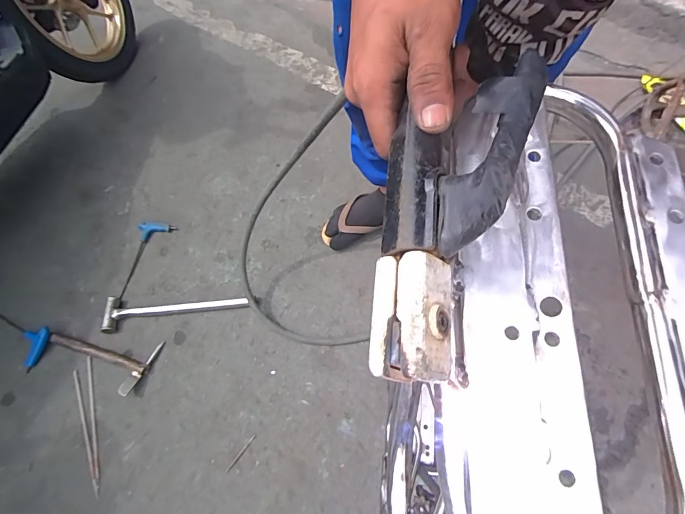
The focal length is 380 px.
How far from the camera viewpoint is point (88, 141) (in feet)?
3.548

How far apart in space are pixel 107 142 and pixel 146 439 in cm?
82.2

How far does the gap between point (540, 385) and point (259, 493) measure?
22.99 inches

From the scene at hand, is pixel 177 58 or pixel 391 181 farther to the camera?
pixel 177 58

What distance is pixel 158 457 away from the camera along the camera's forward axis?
0.667 m

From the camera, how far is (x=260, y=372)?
0.739 m

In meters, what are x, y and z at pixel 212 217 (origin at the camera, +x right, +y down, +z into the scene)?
(-0.317, -0.097, 0.928)

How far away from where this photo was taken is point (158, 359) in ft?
2.493

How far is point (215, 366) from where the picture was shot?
746 millimetres

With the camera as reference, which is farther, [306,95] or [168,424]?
[306,95]

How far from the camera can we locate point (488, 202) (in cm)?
17.7

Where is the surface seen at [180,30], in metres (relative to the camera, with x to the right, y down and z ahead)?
(-0.558, -0.778, 1.306)

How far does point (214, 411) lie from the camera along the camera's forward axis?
70.3 cm

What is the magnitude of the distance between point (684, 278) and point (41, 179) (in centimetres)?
130.9

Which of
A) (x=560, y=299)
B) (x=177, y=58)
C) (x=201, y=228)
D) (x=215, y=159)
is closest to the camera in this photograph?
(x=560, y=299)

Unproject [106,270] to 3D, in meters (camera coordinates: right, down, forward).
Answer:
(-0.538, 0.031, 0.865)

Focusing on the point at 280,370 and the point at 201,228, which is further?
the point at 201,228

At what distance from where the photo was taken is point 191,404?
71.0 centimetres

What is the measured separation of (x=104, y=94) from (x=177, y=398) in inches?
39.12

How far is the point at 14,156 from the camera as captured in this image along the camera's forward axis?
1017 mm

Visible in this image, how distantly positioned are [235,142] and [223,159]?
66mm

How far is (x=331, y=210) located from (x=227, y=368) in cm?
42.4

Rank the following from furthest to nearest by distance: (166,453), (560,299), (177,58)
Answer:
(177,58), (166,453), (560,299)
